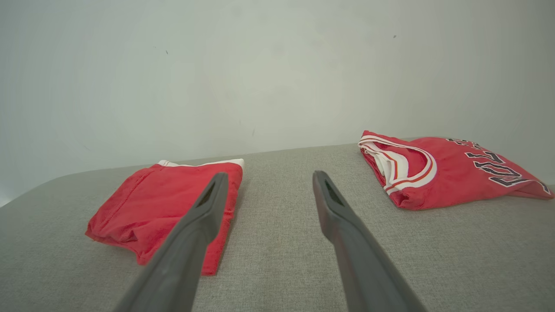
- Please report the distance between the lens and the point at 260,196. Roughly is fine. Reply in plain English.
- Its depth is about 312 mm.
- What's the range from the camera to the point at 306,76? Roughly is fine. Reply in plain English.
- It's about 553 mm away.
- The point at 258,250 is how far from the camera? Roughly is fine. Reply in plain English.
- 232 mm from the camera.
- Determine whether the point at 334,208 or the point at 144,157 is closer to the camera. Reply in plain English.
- I'd say the point at 334,208.
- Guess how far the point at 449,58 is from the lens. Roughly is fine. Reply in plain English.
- It's 505 mm away.
